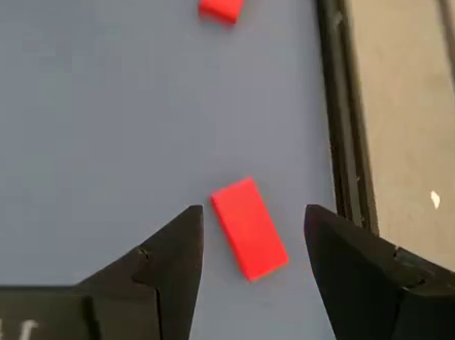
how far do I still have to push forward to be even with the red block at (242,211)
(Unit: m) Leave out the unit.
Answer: 0.087
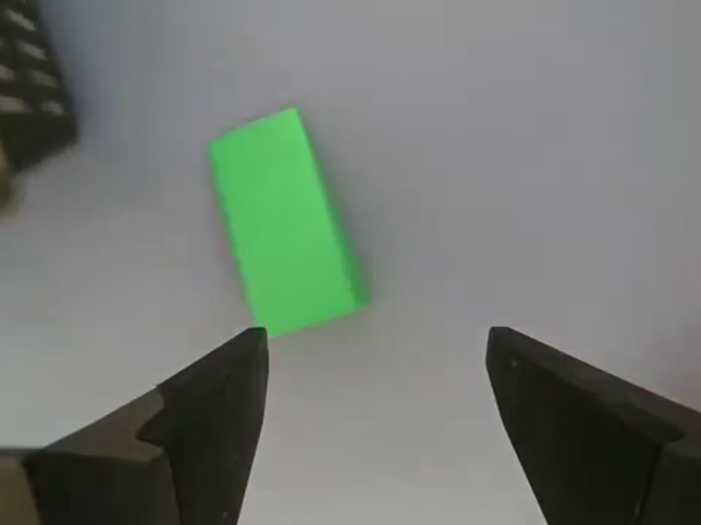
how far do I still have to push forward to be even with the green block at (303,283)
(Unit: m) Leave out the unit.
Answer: 0.041
